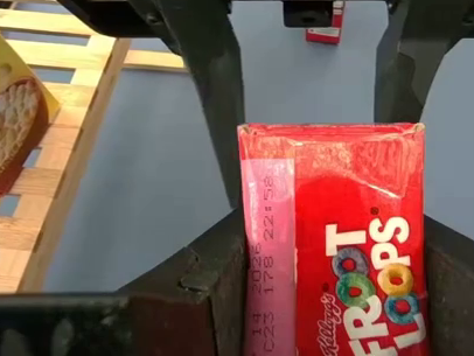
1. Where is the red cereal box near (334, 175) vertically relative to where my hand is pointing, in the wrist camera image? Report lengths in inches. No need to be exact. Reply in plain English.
I'd say 1 inch up.
